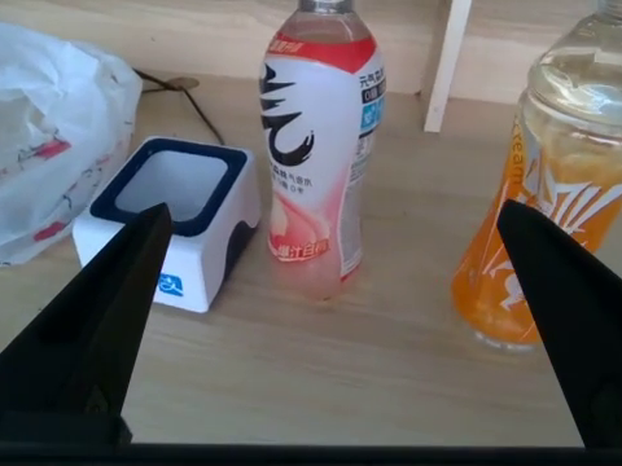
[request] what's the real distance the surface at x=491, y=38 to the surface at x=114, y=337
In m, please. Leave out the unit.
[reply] 0.526
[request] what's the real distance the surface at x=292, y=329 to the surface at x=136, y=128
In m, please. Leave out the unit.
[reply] 0.348
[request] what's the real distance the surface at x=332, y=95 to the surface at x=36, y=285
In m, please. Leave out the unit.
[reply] 0.265
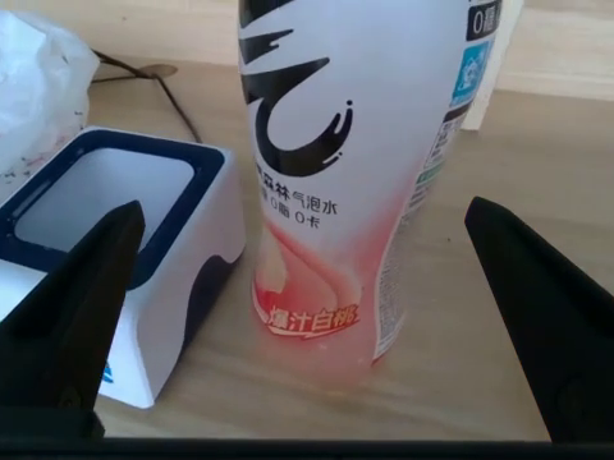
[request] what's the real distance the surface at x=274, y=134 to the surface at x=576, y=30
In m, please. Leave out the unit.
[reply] 0.397
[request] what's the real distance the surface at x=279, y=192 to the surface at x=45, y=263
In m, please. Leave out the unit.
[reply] 0.107
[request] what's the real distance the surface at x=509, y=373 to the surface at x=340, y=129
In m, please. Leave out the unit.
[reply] 0.163
